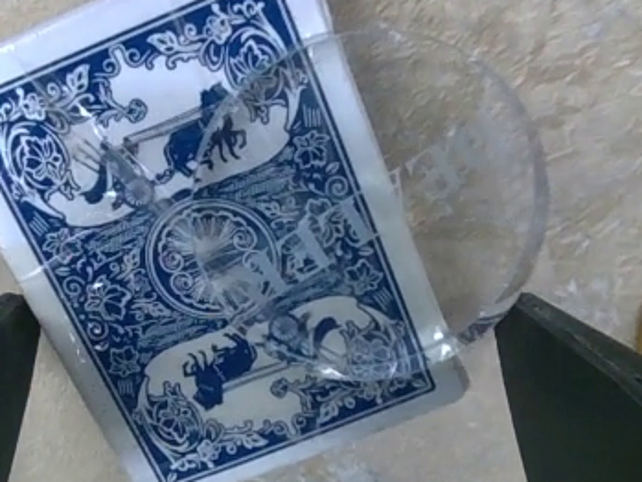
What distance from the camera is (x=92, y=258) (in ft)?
0.437

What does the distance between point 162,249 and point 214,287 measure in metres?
0.011

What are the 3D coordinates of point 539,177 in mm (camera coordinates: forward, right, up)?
(155, 41, 12)

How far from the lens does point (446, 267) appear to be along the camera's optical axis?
0.156 m

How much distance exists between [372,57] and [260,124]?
0.096ft

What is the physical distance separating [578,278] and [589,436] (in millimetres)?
60

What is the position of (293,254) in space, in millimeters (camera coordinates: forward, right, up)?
(131, -5, -2)

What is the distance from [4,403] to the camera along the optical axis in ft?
0.424

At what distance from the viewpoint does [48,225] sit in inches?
5.14

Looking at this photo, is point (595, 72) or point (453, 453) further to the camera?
point (453, 453)

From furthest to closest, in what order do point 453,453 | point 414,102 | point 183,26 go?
1. point 453,453
2. point 414,102
3. point 183,26

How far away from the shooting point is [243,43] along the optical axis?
12.4cm

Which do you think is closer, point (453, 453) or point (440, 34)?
point (440, 34)

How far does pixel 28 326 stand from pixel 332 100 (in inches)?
2.71

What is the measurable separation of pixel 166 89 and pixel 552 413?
0.078 metres

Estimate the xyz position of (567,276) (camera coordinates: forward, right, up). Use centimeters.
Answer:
(16.4, 4.9, -0.7)

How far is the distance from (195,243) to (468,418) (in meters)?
0.076

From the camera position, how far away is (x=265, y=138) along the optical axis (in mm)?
125

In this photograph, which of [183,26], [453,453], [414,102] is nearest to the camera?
[183,26]

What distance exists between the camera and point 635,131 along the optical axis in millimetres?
155

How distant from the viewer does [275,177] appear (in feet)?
0.418

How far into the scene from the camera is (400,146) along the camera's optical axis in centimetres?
14.7
